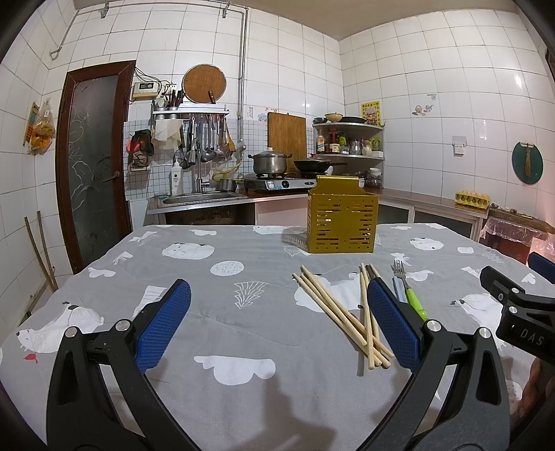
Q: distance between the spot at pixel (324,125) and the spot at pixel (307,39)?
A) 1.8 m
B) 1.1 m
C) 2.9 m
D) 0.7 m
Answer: B
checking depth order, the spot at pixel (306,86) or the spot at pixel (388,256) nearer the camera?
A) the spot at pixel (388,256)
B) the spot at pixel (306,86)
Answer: A
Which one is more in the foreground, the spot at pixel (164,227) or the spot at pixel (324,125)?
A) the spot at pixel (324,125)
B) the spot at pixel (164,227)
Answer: B
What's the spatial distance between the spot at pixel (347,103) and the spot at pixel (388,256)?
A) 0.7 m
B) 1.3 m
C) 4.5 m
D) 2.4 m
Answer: D
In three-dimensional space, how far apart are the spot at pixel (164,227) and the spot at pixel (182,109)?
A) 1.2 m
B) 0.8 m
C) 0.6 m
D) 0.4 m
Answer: A
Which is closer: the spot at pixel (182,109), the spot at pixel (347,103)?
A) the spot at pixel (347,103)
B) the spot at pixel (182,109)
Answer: B
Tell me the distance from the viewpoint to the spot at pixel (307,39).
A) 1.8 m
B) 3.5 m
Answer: A
